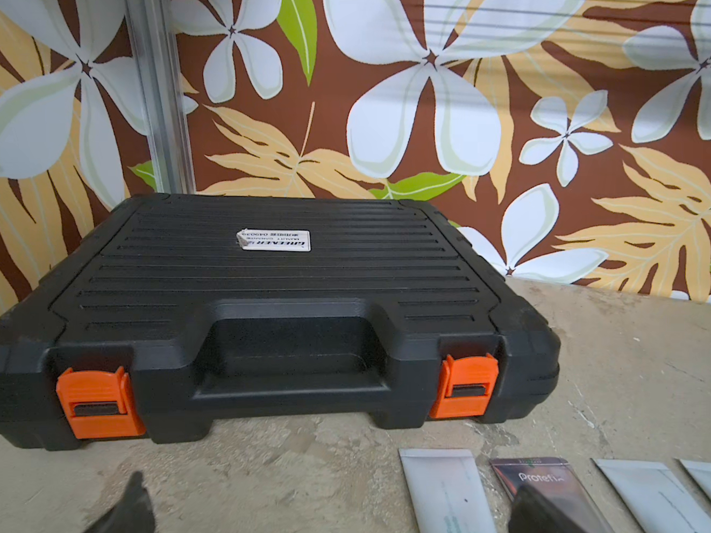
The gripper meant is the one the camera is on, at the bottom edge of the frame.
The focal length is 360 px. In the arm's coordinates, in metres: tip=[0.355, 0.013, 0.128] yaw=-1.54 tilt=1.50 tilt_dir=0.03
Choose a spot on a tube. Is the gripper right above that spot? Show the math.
Tube: pixel (449, 501)
Going straight down, the gripper lands: below the image
Gap right in the image ≈ 0.073 m
Gap up in the image ≈ 0.071 m
Image right, in the arm's axes = (cos(yaw), sin(yaw)) = (cos(-1.54), sin(-1.54)) = (0.031, -1.000)
Image up, in the arm's axes = (-sin(yaw), cos(yaw)) = (1.000, 0.031)
Move = gap right × image right + gap up × image up = 0.073 × (0.031, -1.000) + 0.071 × (1.000, 0.031) = (0.073, -0.071) m
Goal = tip + move = (0.355, 0.013) + (0.073, -0.071) = (0.428, -0.058) m
Distance to move = √(0.073² + (-0.071)²) = 0.102 m
Lined up (within 0.02 m)? 0.102 ≥ 0.02, so no
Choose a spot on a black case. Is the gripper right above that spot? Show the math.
Black case: pixel (237, 332)
Going straight down, the gripper lands: below the image
Gap right in the image ≈ -0.063 m
Gap up in the image ≈ 0.143 m
Image right, in the arm's axes = (cos(yaw), sin(yaw)) = (cos(-1.54), sin(-1.54)) = (0.031, -1.000)
Image up, in the arm's axes = (-sin(yaw), cos(yaw)) = (1.000, 0.031)
Move = gap right × image right + gap up × image up = -0.063 × (0.031, -1.000) + 0.143 × (1.000, 0.031) = (0.141, 0.067) m
Goal = tip + move = (0.355, 0.013) + (0.141, 0.067) = (0.496, 0.080) m
Distance to move = √(0.141² + 0.067²) = 0.156 m
Lined up (within 0.02 m)? 0.156 ≥ 0.02, so no
